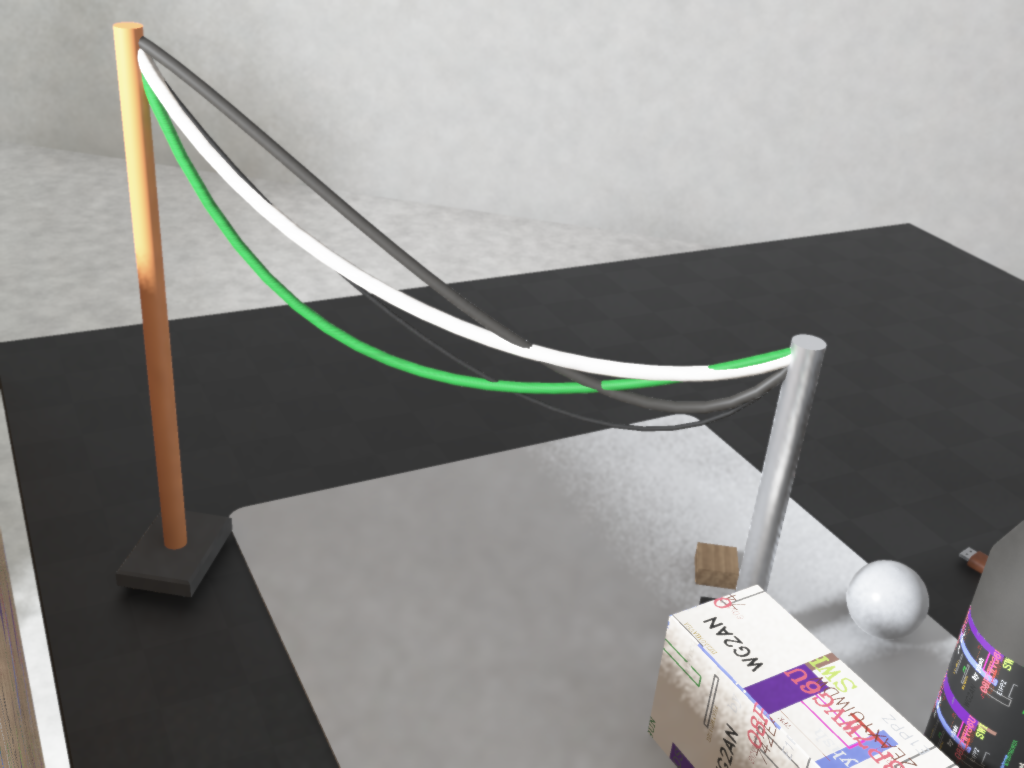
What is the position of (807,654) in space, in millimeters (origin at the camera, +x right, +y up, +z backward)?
(172, -157, -644)

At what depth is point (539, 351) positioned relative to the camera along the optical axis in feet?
2.287

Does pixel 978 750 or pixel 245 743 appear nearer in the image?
pixel 978 750

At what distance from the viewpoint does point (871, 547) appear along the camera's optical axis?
2.990ft

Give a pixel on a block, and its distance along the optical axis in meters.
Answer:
(716, 565), 0.845 meters

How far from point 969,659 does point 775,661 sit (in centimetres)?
10.4

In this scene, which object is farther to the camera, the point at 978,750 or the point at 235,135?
the point at 235,135

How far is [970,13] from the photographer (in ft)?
10.590

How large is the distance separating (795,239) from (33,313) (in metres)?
2.176

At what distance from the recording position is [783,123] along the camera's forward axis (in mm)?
3483

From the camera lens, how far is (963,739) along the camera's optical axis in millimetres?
615

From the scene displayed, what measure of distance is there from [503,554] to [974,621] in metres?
0.367

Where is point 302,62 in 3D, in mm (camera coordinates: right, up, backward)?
(-700, 1075, -3708)

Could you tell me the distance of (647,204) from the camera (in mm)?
3697

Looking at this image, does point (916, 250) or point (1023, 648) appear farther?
point (916, 250)

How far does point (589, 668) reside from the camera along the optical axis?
761 millimetres

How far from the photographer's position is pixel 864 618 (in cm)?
78.9

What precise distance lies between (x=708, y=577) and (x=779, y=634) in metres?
0.187
